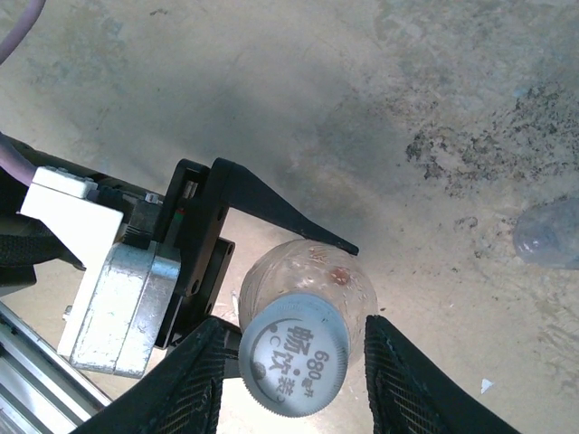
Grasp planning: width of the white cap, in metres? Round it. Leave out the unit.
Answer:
0.03
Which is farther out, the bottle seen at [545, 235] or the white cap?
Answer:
bottle
